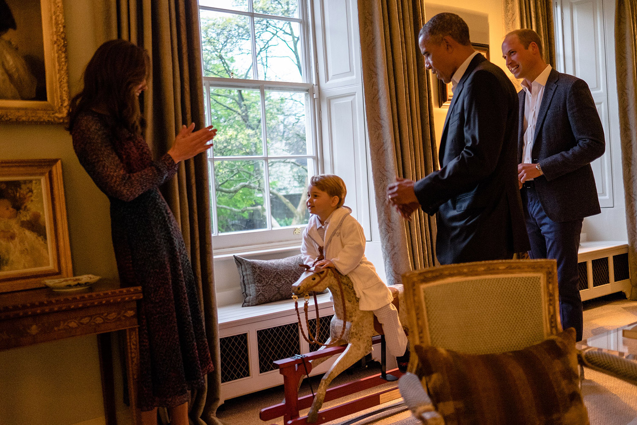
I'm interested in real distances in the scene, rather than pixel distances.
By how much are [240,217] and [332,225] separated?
123 centimetres

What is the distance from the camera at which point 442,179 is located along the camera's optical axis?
177 centimetres

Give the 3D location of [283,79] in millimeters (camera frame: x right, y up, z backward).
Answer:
(-245, 920, -3531)

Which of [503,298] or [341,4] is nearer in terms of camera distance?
[503,298]

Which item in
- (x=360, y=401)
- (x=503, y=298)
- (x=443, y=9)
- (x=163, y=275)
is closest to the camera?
(x=503, y=298)

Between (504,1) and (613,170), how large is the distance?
6.47 ft

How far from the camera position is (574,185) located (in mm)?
2637

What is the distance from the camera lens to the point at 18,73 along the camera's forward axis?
2289 millimetres

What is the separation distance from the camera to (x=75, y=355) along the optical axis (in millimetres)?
2391

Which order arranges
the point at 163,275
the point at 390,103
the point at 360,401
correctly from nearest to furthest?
the point at 163,275 → the point at 360,401 → the point at 390,103

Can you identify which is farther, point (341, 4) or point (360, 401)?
point (341, 4)

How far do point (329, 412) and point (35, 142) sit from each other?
1.79 m

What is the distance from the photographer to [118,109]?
1975 millimetres

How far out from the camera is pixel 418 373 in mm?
1337

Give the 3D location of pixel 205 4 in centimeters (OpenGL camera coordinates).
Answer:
(-72, 133, -326)

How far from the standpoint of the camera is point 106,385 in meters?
2.33

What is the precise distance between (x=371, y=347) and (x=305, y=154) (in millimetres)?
1754

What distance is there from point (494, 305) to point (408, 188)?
1.84ft

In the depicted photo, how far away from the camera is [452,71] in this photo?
1.94 metres

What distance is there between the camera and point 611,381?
2.65 meters

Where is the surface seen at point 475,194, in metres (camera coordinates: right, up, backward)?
(0.55, 0.06, -1.80)

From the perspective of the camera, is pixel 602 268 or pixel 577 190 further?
pixel 602 268

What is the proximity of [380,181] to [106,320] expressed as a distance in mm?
1971
